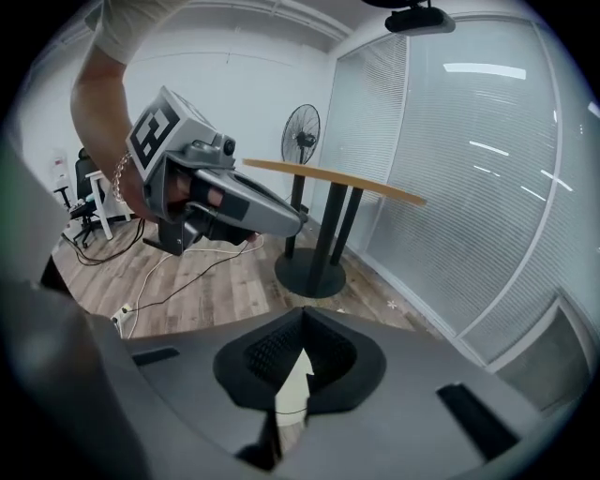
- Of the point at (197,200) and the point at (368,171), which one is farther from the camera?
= point at (368,171)
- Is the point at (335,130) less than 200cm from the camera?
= yep
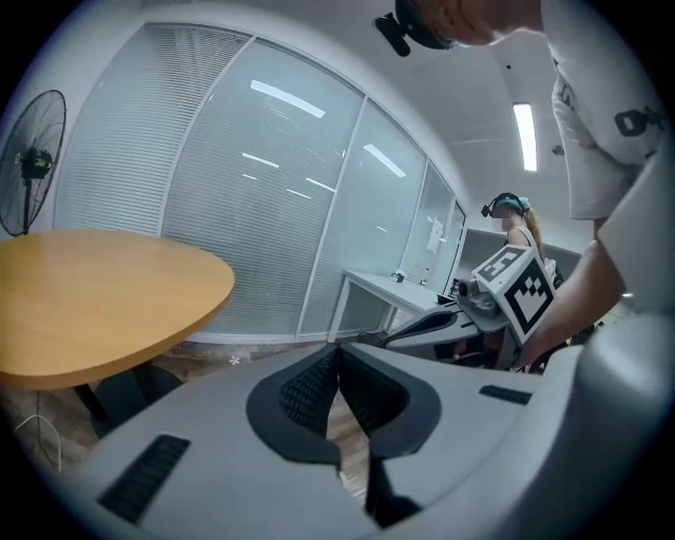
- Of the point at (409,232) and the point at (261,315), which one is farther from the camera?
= point at (409,232)
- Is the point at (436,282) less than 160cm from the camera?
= nope
